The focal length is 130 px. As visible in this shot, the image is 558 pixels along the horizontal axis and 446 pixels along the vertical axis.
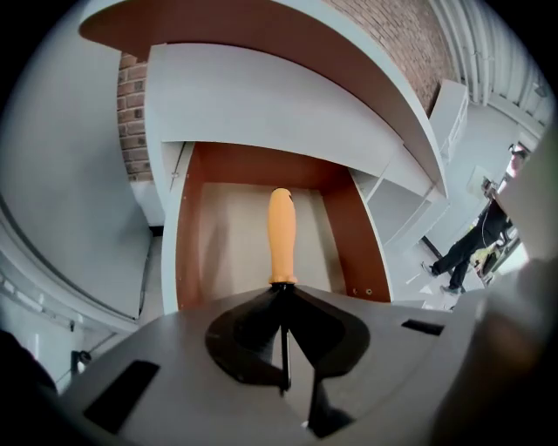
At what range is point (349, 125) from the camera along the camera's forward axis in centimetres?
11.4

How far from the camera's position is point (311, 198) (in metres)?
0.318

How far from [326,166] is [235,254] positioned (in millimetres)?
246

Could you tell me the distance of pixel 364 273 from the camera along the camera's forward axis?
0.217 m

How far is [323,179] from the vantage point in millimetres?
296

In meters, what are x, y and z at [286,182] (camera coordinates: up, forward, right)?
(0.091, 0.294, 0.014)

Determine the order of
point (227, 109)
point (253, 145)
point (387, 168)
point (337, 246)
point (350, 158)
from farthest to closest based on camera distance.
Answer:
1. point (337, 246)
2. point (387, 168)
3. point (350, 158)
4. point (253, 145)
5. point (227, 109)

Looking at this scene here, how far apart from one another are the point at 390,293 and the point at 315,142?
0.851 feet

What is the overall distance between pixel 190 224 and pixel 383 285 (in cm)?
31.6

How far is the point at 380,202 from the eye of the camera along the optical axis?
53.3 centimetres

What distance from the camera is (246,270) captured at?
207 millimetres

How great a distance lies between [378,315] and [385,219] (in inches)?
29.98

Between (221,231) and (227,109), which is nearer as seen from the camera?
(227,109)

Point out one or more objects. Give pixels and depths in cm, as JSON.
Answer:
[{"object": "screwdriver", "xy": [282, 234], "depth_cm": 11.0}]

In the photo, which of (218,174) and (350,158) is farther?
(218,174)

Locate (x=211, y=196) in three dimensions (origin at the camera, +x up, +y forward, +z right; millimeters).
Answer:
(50, 236, -133)

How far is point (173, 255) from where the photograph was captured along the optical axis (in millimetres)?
93

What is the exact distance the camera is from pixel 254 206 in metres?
0.260
